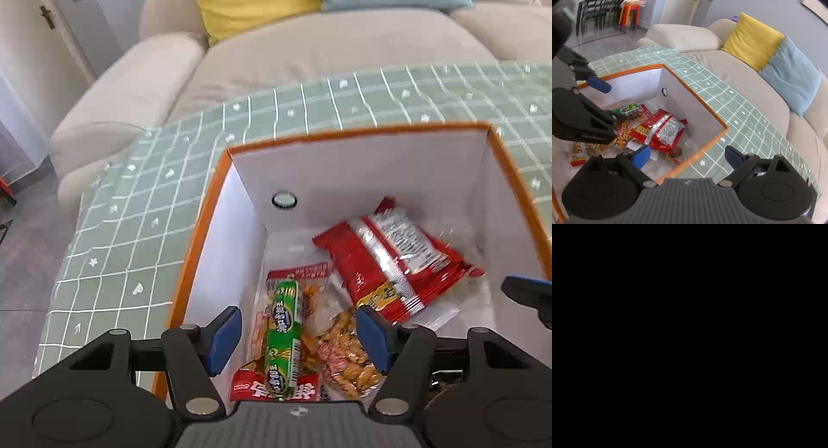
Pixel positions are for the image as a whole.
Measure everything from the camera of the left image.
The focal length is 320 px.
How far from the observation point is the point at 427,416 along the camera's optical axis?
0.051 m

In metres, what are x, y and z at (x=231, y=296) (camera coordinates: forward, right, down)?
(0.245, -0.035, 0.056)

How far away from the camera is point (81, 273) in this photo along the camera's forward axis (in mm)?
391

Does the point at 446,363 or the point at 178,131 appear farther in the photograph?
the point at 178,131

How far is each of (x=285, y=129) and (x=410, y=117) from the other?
18.1 centimetres

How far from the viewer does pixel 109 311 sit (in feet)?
1.100

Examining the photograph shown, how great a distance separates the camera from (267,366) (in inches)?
8.09

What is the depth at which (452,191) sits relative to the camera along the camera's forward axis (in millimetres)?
254

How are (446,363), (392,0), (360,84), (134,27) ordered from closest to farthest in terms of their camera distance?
(446,363)
(360,84)
(392,0)
(134,27)

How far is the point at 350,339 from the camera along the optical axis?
22.1 cm

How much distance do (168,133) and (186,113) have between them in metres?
0.066

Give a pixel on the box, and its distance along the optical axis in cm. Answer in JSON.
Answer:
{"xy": [518, 180], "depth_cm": 16.2}

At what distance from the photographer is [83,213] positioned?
509 millimetres

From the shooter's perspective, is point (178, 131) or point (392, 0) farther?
point (392, 0)

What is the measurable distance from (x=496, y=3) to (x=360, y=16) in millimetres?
474

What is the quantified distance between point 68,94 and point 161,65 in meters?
1.936

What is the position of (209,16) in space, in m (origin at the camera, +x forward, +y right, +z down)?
(0.843, -0.218, -0.648)

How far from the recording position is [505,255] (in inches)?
7.51
